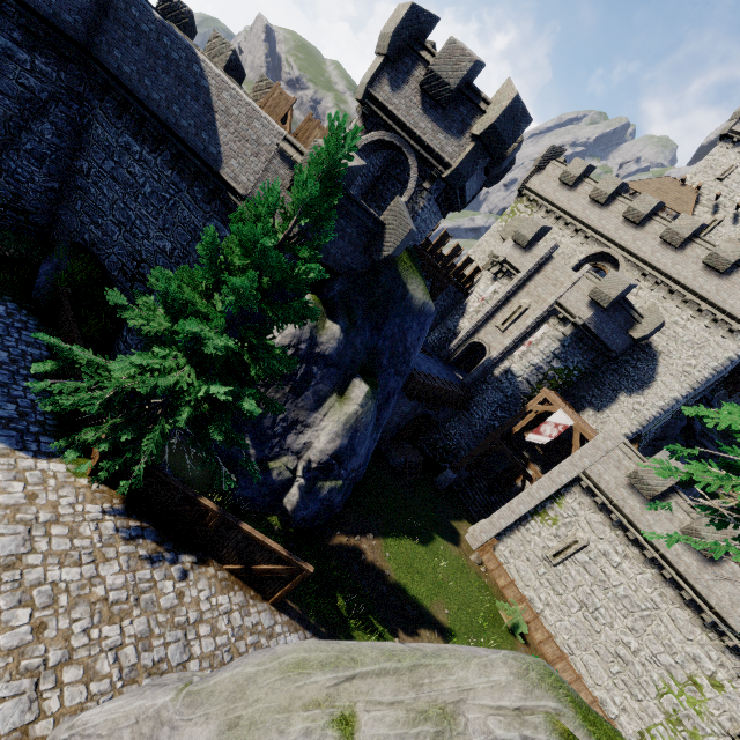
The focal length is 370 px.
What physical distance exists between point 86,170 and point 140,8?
6.26 m

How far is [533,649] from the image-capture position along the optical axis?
1998 cm

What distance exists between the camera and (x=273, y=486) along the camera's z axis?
47.3 ft

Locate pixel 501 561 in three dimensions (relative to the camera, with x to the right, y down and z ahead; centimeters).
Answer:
(793, 1156, 2236)

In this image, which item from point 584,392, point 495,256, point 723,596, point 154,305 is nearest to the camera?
point 154,305

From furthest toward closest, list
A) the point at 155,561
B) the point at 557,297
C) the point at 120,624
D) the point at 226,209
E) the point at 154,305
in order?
the point at 557,297 > the point at 226,209 > the point at 154,305 > the point at 155,561 > the point at 120,624

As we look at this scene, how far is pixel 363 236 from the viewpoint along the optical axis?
1406 cm

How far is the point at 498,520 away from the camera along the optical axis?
73.3 feet

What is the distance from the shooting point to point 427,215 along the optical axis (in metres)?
17.4

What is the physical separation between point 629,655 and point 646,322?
18149 mm

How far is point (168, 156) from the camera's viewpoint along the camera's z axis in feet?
46.8

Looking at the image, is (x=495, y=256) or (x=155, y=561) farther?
(x=495, y=256)

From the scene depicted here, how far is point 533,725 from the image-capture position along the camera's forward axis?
12.5ft

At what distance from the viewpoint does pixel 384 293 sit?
15633mm

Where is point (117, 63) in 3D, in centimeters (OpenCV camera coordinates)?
(-922, -1121, 1351)

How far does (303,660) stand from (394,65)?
62.3 feet

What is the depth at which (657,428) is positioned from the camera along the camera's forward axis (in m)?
37.8

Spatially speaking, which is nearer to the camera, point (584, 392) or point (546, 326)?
point (546, 326)

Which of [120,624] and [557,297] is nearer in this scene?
[120,624]

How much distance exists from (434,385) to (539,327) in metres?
9.43

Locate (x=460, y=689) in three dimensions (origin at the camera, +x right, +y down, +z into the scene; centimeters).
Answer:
(101, 357, 413)

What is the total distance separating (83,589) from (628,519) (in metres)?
22.2

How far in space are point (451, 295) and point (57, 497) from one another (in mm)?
25993
